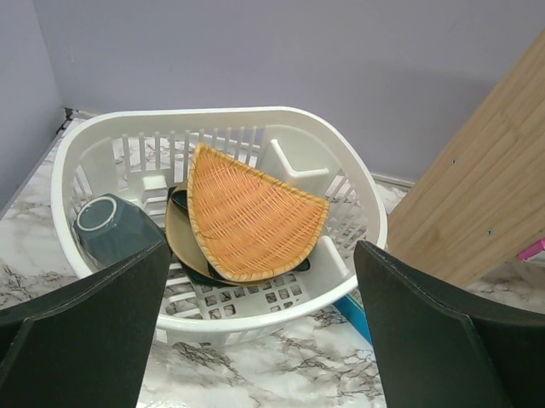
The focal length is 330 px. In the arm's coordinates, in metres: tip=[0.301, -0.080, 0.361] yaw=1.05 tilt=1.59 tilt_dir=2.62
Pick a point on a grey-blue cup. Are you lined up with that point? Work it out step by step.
Grey-blue cup: at (112, 229)
Spot straight below the gripper: (198, 404)
Gap right in the image ≈ -0.124 m
Gap up in the image ≈ 0.138 m
Image right, in the arm's axes = (cos(yaw), sin(yaw)) = (cos(1.05), sin(1.05)) = (0.498, 0.867)
Image up, in the arm's axes = (-sin(yaw), cos(yaw)) = (-0.867, 0.498)
Move = gap right × image right + gap up × image up = -0.124 × (0.498, 0.867) + 0.138 × (-0.867, 0.498) = (-0.181, -0.039) m
Target = tip + move = (0.301, -0.080) + (-0.181, -0.039) = (0.120, -0.119) m
Distance to move = √((-0.181)² + (-0.039)²) = 0.185 m
Lined up (within 0.02 m)? 0.185 ≥ 0.02, so no
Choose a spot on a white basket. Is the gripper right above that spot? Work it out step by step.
White basket: at (108, 155)
Spot straight below the gripper: (198, 404)
Gap right in the image ≈ -0.174 m
Gap up in the image ≈ 0.278 m
Image right, in the arm's axes = (cos(yaw), sin(yaw)) = (cos(1.05), sin(1.05)) = (0.498, 0.867)
Image up, in the arm's axes = (-sin(yaw), cos(yaw)) = (-0.867, 0.498)
Move = gap right × image right + gap up × image up = -0.174 × (0.498, 0.867) + 0.278 × (-0.867, 0.498) = (-0.328, -0.012) m
Target = tip + move = (0.301, -0.080) + (-0.328, -0.012) = (-0.027, -0.092) m
Distance to move = √((-0.328)² + (-0.012)²) = 0.328 m
Lined up (within 0.02 m)? 0.328 ≥ 0.02, so no
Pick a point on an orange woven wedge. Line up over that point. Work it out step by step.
Orange woven wedge: at (256, 225)
Spot straight below the gripper: (198, 404)
Gap right in the image ≈ 0.048 m
Gap up in the image ≈ 0.227 m
Image right, in the arm's axes = (cos(yaw), sin(yaw)) = (cos(1.05), sin(1.05)) = (0.498, 0.867)
Image up, in the arm's axes = (-sin(yaw), cos(yaw)) = (-0.867, 0.498)
Move = gap right × image right + gap up × image up = 0.048 × (0.498, 0.867) + 0.227 × (-0.867, 0.498) = (-0.173, 0.155) m
Target = tip + move = (0.301, -0.080) + (-0.173, 0.155) = (0.128, 0.075) m
Distance to move = √((-0.173)² + 0.155²) = 0.232 m
Lined up to begin with (within 0.02 m)? 0.232 ≥ 0.02, so no
